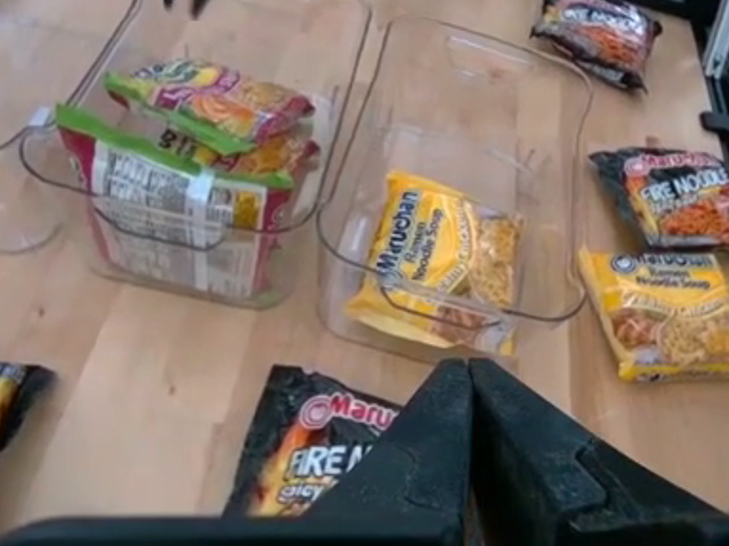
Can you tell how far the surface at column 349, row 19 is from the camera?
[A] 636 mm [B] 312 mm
A
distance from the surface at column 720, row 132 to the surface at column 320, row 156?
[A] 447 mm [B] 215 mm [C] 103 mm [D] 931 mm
A
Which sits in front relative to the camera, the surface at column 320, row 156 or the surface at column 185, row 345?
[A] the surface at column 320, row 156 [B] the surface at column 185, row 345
B
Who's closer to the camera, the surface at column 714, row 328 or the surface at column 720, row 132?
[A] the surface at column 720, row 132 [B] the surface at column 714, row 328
B
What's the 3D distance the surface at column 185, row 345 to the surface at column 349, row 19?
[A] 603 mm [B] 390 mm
B
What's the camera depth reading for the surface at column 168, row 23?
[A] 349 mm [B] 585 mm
B
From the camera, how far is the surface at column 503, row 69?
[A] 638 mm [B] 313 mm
A
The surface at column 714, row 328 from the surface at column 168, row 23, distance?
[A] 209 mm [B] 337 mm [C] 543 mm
C
